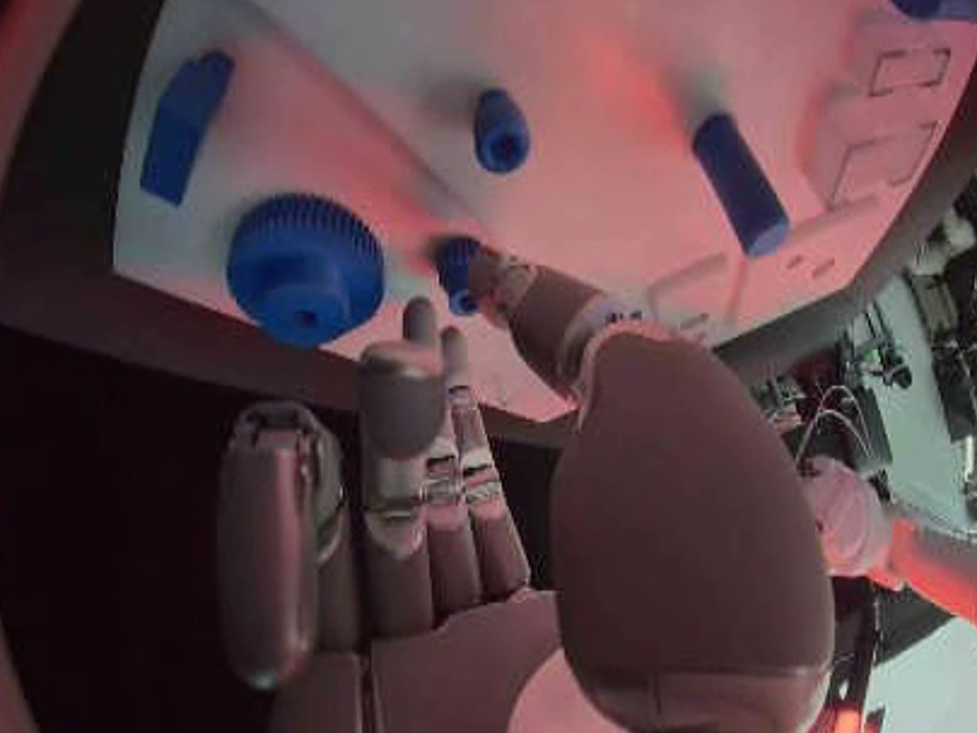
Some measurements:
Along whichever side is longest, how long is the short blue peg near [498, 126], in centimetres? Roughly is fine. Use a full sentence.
The maximum extent of the short blue peg near [498, 126] is roughly 2 centimetres.

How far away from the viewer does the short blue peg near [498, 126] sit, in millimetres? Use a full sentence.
The camera sees the short blue peg near [498, 126] at a depth of 62 millimetres.

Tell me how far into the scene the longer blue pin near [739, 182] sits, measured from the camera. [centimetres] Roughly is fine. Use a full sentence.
The longer blue pin near [739, 182] sits 8 centimetres from the camera.

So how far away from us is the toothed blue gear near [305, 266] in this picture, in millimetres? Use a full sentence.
The z-distance from the camera to the toothed blue gear near [305, 266] is 89 millimetres.

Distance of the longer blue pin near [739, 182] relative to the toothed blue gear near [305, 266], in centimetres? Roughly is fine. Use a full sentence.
The estimated distance from the longer blue pin near [739, 182] to the toothed blue gear near [305, 266] is 14 centimetres.

